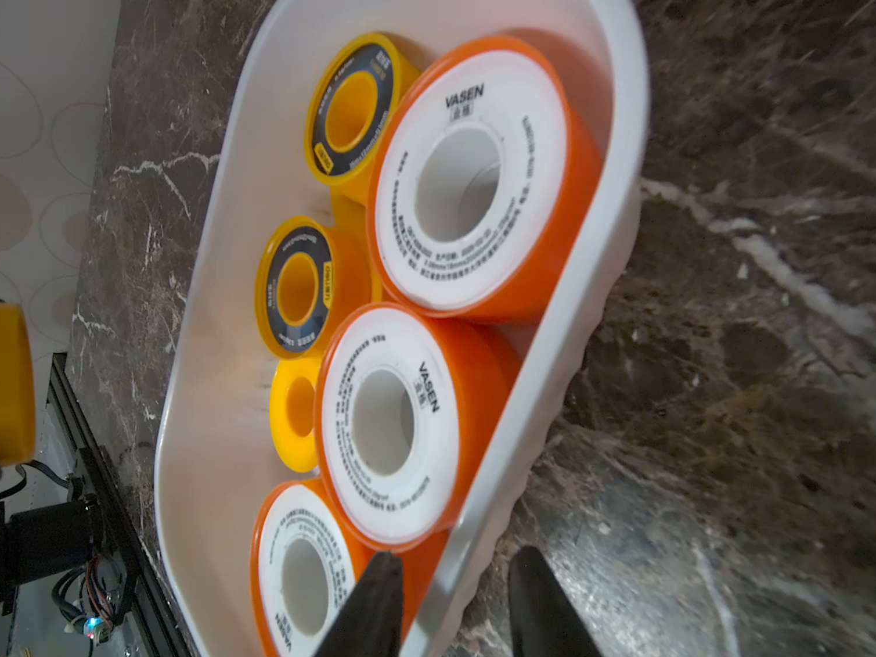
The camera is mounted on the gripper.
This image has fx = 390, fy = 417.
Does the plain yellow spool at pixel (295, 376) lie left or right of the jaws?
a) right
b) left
b
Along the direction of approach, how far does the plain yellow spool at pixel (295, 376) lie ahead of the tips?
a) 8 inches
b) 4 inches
b
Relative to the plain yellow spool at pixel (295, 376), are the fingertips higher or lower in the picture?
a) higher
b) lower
b
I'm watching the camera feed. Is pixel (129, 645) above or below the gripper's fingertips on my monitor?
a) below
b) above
a
